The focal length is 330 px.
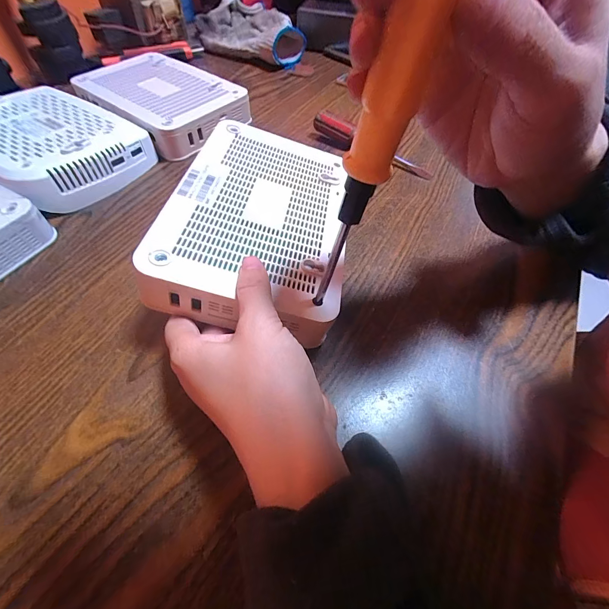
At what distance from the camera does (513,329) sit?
0.23 metres

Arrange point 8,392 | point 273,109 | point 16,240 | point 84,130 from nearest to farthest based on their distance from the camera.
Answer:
1. point 8,392
2. point 16,240
3. point 84,130
4. point 273,109

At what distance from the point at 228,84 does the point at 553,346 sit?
1.313 ft

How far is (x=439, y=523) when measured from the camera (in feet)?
0.53

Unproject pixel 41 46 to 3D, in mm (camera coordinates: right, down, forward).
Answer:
(-314, -309, 389)

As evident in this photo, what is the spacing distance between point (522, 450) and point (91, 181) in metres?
0.38

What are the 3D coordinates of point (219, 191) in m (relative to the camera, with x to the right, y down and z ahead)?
(-0.059, -0.078, 0.225)

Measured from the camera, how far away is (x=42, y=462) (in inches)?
6.85

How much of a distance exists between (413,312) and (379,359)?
0.160 ft

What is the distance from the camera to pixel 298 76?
450 millimetres

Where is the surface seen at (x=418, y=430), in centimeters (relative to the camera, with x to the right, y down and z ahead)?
(6.7, 7.4, 19.2)

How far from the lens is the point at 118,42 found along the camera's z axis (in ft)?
1.41

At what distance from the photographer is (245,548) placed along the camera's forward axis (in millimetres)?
157

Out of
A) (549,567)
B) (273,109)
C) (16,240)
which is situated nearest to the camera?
(549,567)

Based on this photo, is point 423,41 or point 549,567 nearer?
point 423,41

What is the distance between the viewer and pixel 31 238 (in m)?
0.25

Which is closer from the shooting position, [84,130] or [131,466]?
[131,466]

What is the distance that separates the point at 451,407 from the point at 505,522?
0.196ft

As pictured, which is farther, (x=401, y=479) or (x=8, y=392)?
(x=8, y=392)

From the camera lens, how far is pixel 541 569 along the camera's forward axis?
0.497 ft

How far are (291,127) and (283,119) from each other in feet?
0.06

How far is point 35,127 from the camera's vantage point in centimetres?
30.0

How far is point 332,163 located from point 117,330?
0.702 feet
